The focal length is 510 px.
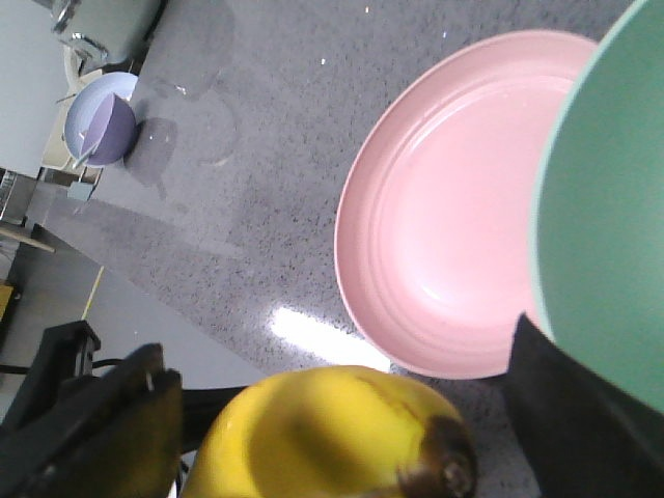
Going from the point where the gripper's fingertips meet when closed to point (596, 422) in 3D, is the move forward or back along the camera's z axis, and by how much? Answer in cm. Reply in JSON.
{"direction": "back", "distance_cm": 3.6}

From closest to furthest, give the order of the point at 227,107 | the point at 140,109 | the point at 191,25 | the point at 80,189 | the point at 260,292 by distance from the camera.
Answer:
the point at 260,292 → the point at 227,107 → the point at 191,25 → the point at 140,109 → the point at 80,189

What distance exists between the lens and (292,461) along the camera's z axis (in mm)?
104

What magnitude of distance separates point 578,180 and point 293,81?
388 mm

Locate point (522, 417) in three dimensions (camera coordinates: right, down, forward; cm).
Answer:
(4.0, 3.8, 10.8)

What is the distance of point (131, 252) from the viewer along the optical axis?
72.0cm

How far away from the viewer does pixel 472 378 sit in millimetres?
242

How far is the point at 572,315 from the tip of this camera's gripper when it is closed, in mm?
81

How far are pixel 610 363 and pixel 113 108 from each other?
0.840 metres

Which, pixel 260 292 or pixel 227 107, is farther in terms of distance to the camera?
pixel 227 107

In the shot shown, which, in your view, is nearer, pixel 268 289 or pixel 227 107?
pixel 268 289

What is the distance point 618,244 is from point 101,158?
83.8cm

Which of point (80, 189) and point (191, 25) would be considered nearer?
point (191, 25)

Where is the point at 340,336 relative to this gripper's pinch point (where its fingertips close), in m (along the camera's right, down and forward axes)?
(0.005, 0.036, 0.234)

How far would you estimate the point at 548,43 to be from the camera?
0.879 feet

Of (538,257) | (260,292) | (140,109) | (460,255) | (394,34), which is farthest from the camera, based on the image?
(140,109)

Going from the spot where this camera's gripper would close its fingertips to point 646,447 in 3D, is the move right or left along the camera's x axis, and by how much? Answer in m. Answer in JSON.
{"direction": "right", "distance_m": 0.040}

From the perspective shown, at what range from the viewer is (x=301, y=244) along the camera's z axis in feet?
1.379

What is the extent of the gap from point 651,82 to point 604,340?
3.42 inches

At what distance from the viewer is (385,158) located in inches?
13.88

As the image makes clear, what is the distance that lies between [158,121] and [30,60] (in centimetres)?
80.9

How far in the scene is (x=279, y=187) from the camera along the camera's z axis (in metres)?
0.473

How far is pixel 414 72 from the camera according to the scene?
0.378 metres

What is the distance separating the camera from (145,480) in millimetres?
100

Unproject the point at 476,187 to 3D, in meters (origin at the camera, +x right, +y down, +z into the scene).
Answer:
(0.087, -0.029, 0.300)

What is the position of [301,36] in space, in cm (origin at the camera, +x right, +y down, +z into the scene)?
(-2.8, -20.5, 52.7)

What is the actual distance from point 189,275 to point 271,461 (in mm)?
477
